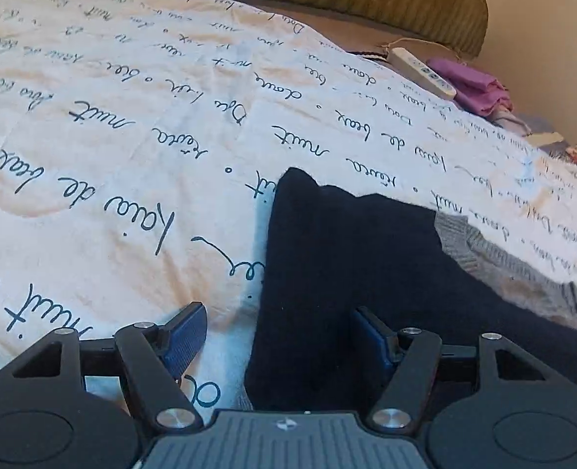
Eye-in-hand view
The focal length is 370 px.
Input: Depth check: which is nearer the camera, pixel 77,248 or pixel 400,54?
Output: The nearer one is pixel 77,248.
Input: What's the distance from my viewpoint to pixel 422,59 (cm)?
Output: 94.9 cm.
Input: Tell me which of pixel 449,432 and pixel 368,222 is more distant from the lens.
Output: Pixel 368,222, I'd say.
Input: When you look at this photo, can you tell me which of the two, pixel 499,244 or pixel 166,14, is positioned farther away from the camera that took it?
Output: That would be pixel 166,14.
